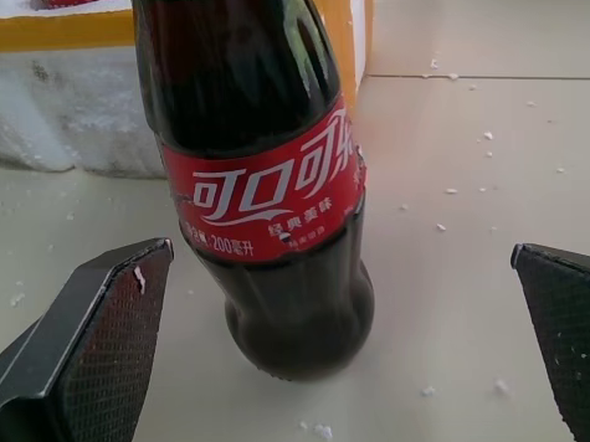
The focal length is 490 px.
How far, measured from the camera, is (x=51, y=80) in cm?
22.6

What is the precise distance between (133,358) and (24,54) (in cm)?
19.8

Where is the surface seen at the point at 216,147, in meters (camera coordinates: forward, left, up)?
(0.108, 0.017, 0.016)

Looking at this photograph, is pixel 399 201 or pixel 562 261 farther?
pixel 399 201

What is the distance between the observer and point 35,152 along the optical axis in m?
0.278

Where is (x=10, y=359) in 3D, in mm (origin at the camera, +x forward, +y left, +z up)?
(59, 36, -17)

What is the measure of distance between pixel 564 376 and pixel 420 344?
0.107 m

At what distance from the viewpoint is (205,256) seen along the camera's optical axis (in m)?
0.130

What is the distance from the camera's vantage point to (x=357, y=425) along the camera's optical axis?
0.173 meters

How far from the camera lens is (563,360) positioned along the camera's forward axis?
86mm

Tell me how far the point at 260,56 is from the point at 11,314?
0.660 ft

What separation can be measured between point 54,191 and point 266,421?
0.663 ft

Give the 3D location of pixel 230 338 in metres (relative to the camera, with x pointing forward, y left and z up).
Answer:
(0.202, 0.027, -0.049)

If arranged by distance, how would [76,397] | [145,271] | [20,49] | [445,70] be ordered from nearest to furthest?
[76,397]
[145,271]
[20,49]
[445,70]

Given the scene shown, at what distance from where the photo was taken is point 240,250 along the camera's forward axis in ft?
0.408

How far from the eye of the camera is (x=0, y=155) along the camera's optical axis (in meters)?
0.295

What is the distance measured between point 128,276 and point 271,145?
0.150 ft

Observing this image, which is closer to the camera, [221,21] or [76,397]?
[76,397]

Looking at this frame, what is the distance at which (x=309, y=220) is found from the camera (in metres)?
0.124

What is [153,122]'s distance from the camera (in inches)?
4.47

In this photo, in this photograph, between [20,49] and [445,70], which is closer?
[20,49]

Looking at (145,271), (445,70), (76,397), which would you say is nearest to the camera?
(76,397)

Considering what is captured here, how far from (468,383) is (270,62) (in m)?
0.135
